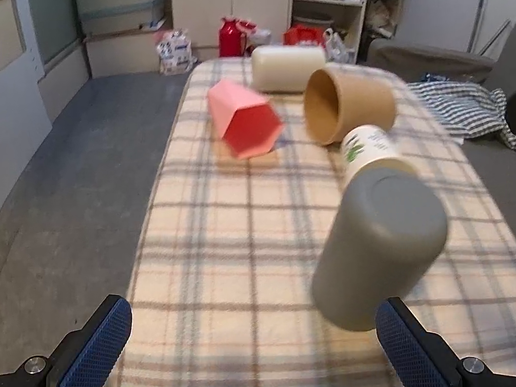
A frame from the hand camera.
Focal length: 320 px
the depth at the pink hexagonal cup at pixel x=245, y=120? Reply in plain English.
The z-distance from the camera to the pink hexagonal cup at pixel x=245, y=120 is 31 cm.
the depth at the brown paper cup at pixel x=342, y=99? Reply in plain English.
The z-distance from the camera to the brown paper cup at pixel x=342, y=99 is 31 cm.
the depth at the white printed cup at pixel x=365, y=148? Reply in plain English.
The z-distance from the camera to the white printed cup at pixel x=365, y=148 is 27 cm.
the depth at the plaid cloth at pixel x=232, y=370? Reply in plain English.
The z-distance from the camera to the plaid cloth at pixel x=232, y=370 is 19 cm.
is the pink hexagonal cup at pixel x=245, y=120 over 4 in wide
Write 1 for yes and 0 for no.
0
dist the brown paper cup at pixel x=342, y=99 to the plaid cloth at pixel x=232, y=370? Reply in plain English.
The plaid cloth at pixel x=232, y=370 lies at a distance from the brown paper cup at pixel x=342, y=99 of about 27 cm.
